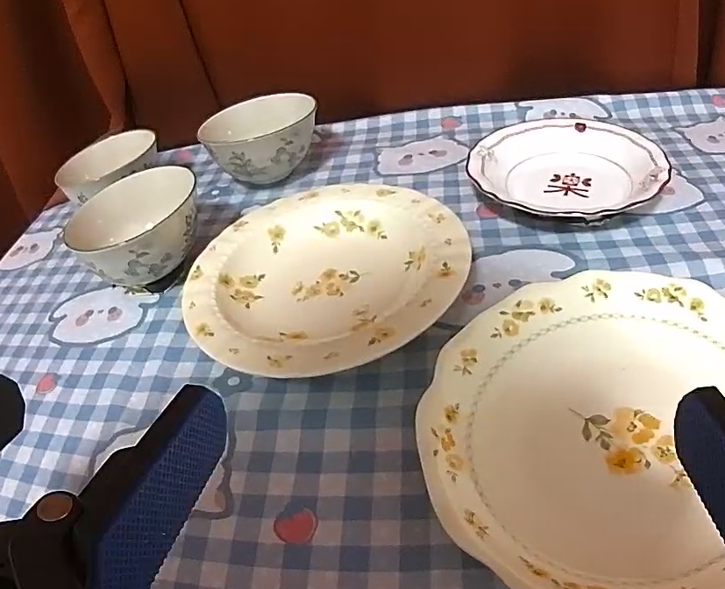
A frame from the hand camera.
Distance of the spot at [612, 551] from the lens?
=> 8 inches.
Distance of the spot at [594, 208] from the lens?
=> 16 inches.
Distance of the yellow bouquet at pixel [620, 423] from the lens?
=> 10 inches.
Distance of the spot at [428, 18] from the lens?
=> 22 inches.
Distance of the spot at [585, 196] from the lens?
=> 17 inches.
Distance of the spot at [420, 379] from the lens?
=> 13 inches.
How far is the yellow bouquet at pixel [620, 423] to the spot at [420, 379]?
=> 5 inches.
